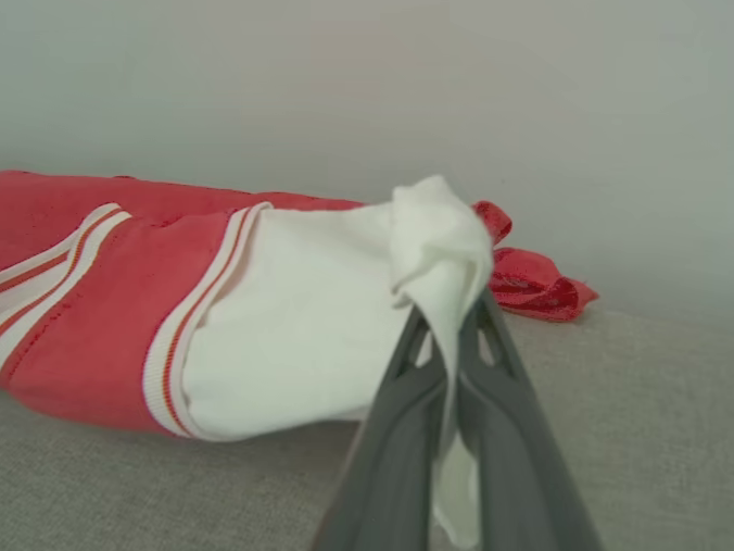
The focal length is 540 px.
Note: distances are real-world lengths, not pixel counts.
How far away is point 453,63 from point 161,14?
0.754ft

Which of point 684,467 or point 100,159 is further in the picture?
point 100,159

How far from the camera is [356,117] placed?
0.418m

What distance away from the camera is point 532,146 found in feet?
1.233

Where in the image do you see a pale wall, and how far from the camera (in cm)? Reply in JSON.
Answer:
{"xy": [623, 44], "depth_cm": 30.5}

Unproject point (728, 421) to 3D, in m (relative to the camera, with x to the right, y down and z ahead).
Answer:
(0.153, 0.062, 0.204)

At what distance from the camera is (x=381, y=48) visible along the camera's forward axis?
14.57 inches

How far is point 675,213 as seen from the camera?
36.5 cm

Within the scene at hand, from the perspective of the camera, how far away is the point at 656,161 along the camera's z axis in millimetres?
345

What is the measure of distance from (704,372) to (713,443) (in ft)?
0.132

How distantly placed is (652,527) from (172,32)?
1.484 feet

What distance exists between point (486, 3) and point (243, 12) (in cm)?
17.9

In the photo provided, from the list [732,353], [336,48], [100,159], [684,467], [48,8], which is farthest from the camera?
[100,159]

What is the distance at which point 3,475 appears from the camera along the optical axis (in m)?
0.219

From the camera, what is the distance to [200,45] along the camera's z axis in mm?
428

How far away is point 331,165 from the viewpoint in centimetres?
46.0

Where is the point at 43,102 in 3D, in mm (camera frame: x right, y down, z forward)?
(-306, -165, 542)

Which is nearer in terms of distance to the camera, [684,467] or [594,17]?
[684,467]
